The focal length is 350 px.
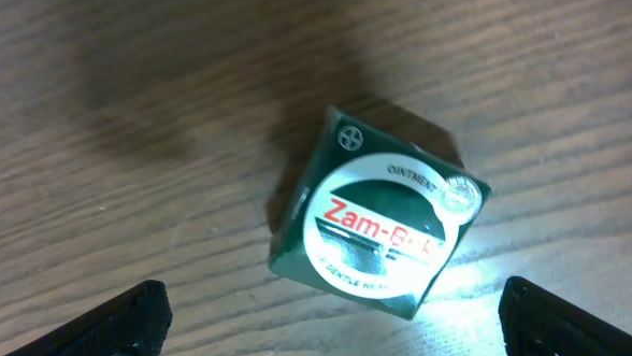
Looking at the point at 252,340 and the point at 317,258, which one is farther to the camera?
the point at 252,340

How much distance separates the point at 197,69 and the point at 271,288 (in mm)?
100

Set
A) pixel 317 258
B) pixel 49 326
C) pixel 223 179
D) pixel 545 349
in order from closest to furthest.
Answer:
1. pixel 545 349
2. pixel 317 258
3. pixel 223 179
4. pixel 49 326

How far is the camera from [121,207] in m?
0.15

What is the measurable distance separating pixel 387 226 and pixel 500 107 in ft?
0.23

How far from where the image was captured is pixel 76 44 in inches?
5.25

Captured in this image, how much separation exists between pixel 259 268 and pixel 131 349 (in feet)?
0.26

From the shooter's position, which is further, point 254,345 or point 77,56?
point 254,345

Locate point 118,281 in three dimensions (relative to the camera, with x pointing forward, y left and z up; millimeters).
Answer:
(162, 90, -47)

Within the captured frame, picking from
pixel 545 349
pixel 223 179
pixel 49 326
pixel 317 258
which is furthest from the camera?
pixel 49 326

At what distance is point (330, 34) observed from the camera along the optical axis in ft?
0.43

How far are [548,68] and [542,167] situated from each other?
0.04 metres

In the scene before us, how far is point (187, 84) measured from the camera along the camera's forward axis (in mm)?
137

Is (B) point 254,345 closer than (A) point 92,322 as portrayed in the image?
No

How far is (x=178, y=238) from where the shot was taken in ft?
0.51

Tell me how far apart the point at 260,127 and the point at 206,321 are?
97 millimetres

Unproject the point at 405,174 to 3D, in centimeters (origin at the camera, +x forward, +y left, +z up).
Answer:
(11.9, -3.1, 0.1)

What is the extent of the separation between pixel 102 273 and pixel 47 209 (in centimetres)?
3.6

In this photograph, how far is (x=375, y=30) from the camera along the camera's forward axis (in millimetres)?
132

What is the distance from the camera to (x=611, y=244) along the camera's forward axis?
0.518 feet

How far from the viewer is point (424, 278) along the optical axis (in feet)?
0.43

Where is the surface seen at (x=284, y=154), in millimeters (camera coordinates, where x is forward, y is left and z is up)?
(145, 13, 10)

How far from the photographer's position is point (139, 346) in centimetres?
8.4
